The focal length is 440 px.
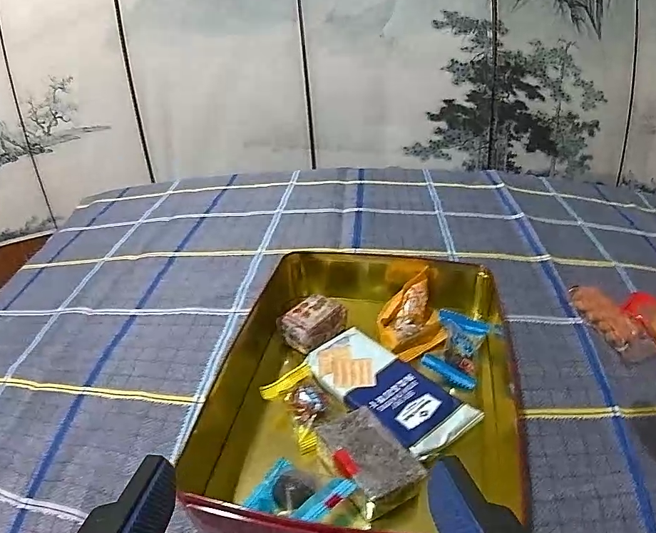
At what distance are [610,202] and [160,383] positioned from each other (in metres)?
0.695

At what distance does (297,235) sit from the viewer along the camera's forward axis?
0.510 metres

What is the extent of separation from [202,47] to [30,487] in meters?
1.133

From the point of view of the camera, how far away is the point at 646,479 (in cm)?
21.2

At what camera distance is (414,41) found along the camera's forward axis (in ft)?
3.364

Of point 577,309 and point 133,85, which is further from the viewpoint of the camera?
point 133,85

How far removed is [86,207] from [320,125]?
2.247 ft

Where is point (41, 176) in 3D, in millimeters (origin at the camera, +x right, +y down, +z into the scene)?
(-995, -367, 1298)

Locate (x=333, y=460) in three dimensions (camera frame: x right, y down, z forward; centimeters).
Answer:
(0.4, 10.8, 22.8)

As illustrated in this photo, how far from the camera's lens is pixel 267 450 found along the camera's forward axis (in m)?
0.257

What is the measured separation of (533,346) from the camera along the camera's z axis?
0.331m

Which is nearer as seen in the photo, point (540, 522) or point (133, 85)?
point (540, 522)

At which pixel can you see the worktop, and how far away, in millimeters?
[93, 378], 321 millimeters

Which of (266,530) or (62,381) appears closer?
(266,530)

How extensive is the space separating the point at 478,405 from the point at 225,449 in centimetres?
17.4

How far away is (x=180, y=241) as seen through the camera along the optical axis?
52.4 centimetres

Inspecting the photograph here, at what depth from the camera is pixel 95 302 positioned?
422 millimetres

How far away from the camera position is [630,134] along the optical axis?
1.110 m
